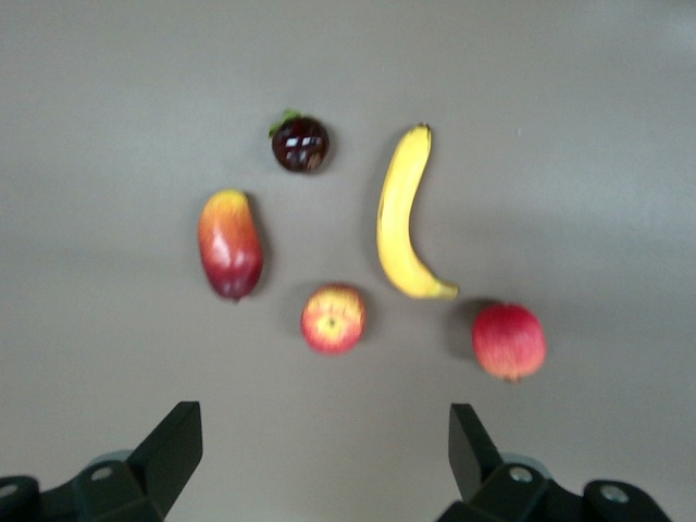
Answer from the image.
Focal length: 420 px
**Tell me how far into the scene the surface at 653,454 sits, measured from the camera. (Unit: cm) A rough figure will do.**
About 51 centimeters

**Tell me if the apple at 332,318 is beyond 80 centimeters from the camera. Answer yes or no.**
No

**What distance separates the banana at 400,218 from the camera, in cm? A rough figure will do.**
About 44 centimeters

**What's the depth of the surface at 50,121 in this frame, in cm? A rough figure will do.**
About 49 centimeters

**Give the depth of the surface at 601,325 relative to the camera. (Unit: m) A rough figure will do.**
About 0.49 meters

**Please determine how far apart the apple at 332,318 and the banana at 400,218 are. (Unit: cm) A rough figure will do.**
About 13 centimeters

